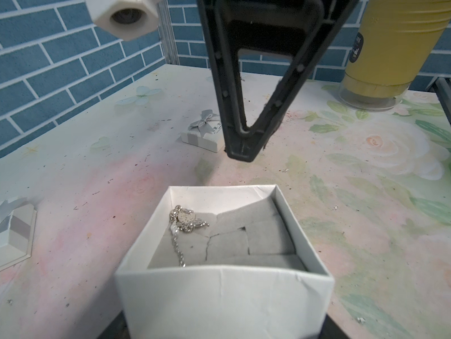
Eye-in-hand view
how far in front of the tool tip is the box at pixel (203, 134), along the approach 9.6 in.
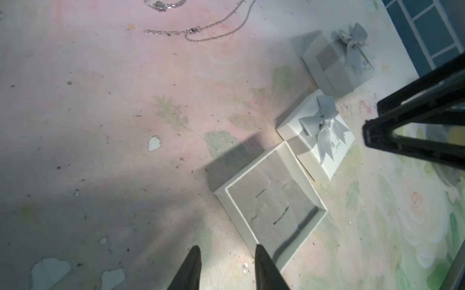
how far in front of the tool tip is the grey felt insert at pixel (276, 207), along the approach 2.1 in.
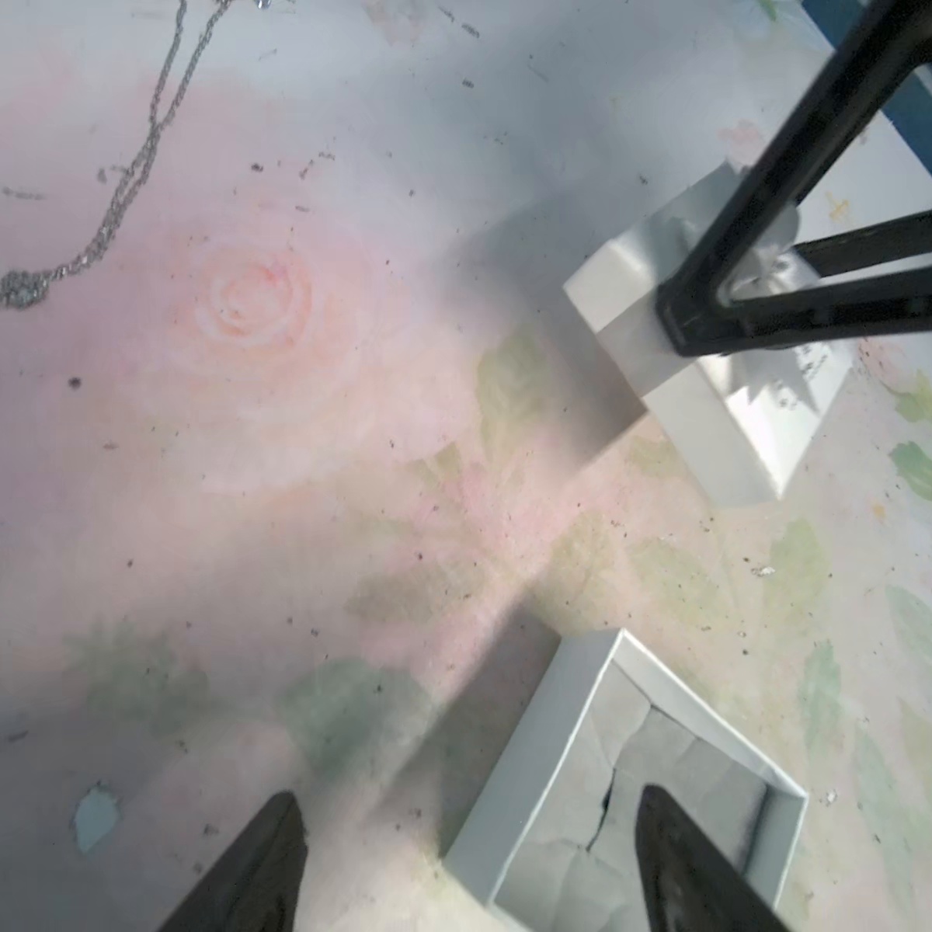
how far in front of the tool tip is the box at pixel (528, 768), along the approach 1.2 in.
